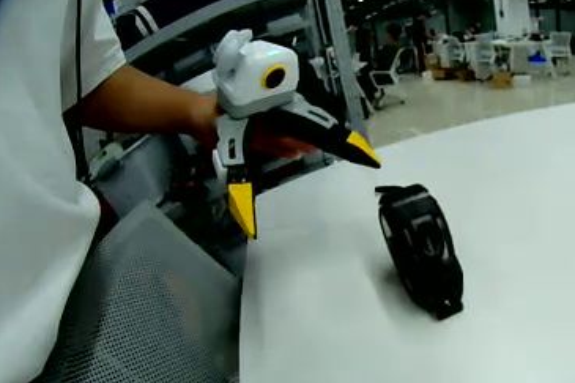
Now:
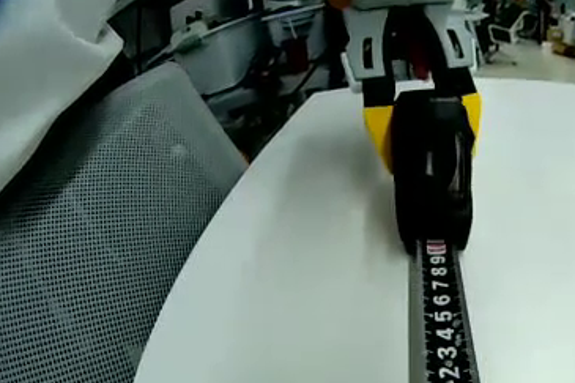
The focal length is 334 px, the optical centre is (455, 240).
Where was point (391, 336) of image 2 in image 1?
[439, 362]
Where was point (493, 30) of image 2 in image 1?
[375, 76]
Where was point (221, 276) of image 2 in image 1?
[282, 374]
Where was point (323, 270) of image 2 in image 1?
[365, 339]
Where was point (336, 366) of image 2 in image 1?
out of view
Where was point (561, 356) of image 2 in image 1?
[549, 332]
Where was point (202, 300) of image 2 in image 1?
out of view
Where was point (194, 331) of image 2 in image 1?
out of view
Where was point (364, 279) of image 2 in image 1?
[399, 334]
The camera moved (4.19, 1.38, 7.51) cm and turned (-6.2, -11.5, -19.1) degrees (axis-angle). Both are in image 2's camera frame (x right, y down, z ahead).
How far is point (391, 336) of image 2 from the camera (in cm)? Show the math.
Match in image 1: (439, 362)
Lens distortion: small
Without the rotation = (439, 362) rotated by (6.2, 11.5, 19.1) degrees = (473, 322)
Shift in x = 473 - 391 = 82 px
Pixels from centre = 473 - 455 = 18 px
Depth = (focal length * move right - pixels from centre * move ahead) / shift = (334 * 4.19 - 18 * 7.51) / 82 = (1399.46 - 135.18) / 82 = 1264.28 / 82 = 15.4 cm
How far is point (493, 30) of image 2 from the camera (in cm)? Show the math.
Match in image 1: (375, 76)
Lens distortion: too large to triangulate
Depth by eye ≈ 329.9 cm
